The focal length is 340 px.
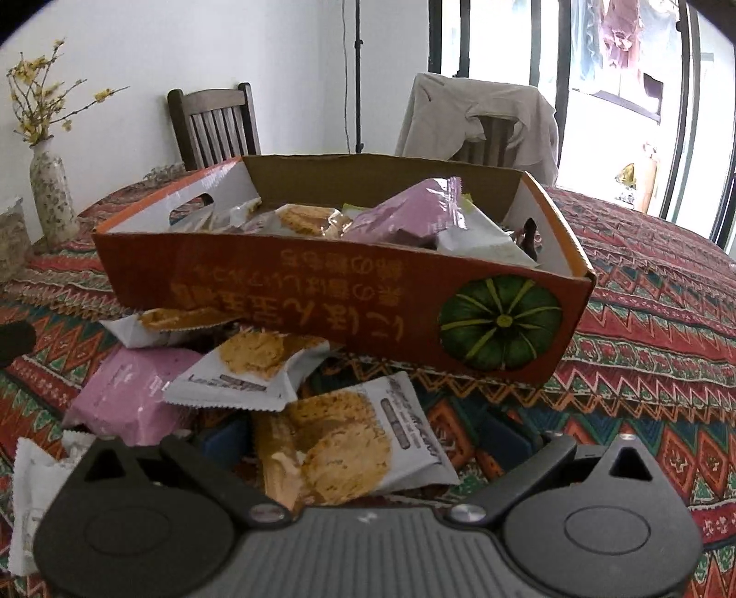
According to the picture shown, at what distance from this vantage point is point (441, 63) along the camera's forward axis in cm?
140.9

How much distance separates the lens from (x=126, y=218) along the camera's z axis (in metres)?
0.220

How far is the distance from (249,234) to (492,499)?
0.489 ft

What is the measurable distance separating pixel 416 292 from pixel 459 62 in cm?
195.6

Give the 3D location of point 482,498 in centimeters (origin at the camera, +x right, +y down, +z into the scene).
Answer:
(2.3, 3.4, 6.1)

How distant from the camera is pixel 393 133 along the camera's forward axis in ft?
5.334

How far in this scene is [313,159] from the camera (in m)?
0.341

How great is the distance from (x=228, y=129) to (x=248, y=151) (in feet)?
0.452

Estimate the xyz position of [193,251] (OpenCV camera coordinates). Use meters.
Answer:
(-0.098, -0.045, 0.169)

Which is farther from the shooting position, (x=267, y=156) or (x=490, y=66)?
(x=490, y=66)

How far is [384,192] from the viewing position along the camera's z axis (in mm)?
345

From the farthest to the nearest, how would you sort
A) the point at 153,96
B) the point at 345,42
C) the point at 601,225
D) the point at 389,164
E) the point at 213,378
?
1. the point at 345,42
2. the point at 153,96
3. the point at 601,225
4. the point at 389,164
5. the point at 213,378

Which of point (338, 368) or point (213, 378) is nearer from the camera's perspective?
point (213, 378)

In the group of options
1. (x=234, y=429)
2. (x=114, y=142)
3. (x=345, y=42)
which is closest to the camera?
(x=234, y=429)

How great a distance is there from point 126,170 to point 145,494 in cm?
88.2

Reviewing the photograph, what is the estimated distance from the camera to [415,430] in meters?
0.122

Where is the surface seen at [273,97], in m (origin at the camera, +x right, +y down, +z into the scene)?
(-0.405, -0.988, 1.153)

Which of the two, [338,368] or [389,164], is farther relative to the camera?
[389,164]

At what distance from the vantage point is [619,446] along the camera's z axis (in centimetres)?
6.9

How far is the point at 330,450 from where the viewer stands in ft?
0.376

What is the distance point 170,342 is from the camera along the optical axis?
0.537 ft

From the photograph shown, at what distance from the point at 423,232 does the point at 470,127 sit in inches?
40.14

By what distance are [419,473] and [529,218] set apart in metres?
0.226
